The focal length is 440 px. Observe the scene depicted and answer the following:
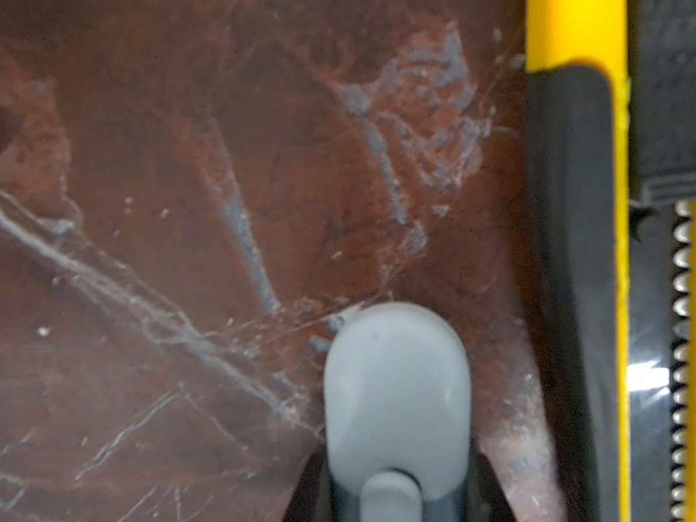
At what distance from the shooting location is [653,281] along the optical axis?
6.7cm

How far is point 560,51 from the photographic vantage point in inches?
2.22

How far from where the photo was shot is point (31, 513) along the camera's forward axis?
4.63 inches

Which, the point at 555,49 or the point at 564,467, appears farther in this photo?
the point at 564,467

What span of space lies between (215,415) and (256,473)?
0.016 meters

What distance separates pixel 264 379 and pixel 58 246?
0.156 ft

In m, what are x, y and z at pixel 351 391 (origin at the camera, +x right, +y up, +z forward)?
(0.001, -0.022, 0.082)

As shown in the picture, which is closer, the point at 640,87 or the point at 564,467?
the point at 640,87

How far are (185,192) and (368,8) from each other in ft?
0.154

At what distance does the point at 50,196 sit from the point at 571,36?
97mm

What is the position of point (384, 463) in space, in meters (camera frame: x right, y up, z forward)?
(0.007, -0.034, 0.082)

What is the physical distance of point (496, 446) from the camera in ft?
0.307

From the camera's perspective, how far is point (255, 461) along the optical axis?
0.343ft

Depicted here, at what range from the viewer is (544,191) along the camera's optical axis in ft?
0.212

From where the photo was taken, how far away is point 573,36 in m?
0.055

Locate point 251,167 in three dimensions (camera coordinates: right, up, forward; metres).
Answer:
(-0.018, 0.017, 0.085)

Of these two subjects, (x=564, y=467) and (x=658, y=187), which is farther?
(x=564, y=467)

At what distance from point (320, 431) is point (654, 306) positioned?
7.1 centimetres

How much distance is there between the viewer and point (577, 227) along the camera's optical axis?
63mm

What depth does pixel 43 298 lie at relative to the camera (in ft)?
0.329
